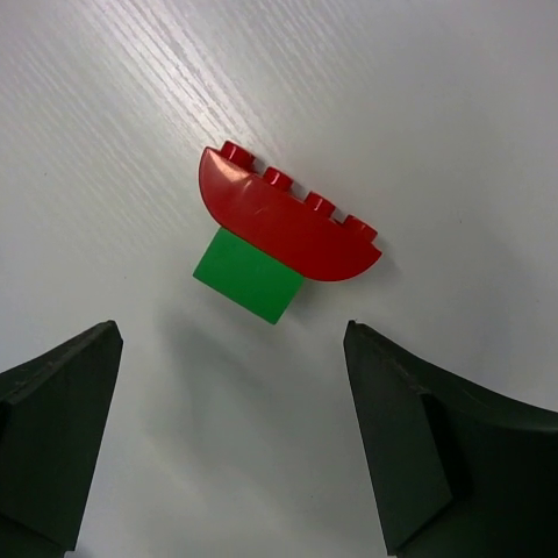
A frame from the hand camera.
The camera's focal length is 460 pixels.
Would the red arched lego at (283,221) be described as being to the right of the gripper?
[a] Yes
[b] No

[a]

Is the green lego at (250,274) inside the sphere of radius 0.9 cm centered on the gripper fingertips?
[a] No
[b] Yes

[a]

